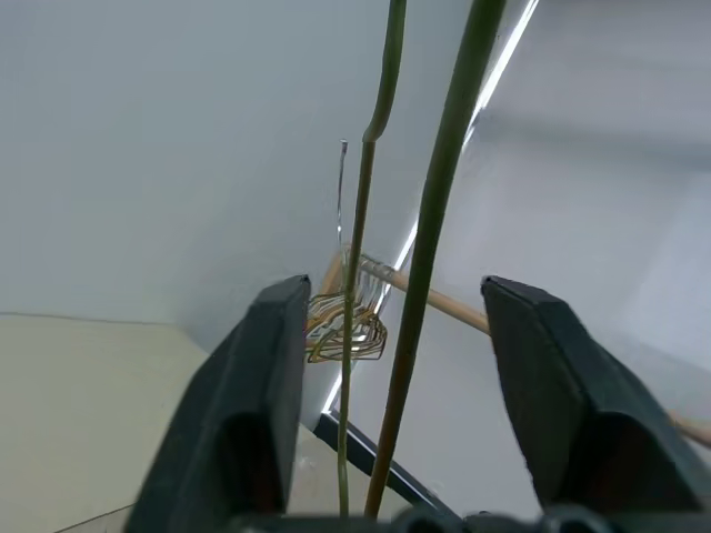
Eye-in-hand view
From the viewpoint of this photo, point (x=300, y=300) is 8.7 centimetres away.
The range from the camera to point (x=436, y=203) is 8.7 centimetres.
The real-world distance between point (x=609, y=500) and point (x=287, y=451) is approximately 5.2 centimetres.
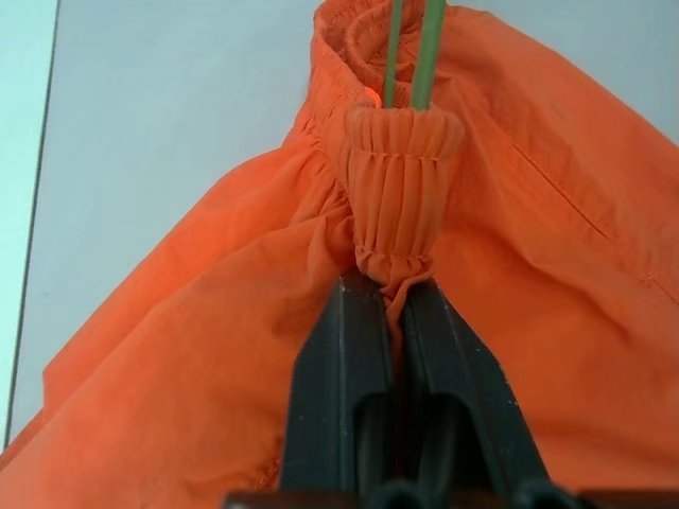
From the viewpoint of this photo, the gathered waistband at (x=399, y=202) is 7.2 centimetres away.
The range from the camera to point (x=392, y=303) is 7.3 centimetres.
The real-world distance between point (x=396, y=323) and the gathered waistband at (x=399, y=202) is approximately 2.1 centimetres.
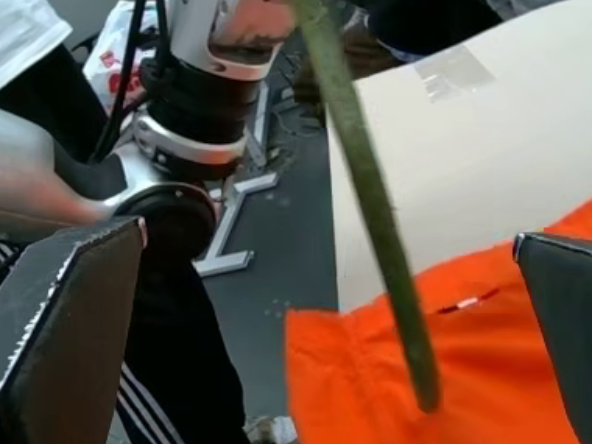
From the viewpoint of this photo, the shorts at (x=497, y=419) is 26.9 centimetres away.
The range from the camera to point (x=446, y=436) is 27.2 centimetres.
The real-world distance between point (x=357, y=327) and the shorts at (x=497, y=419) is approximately 9.8 centimetres.
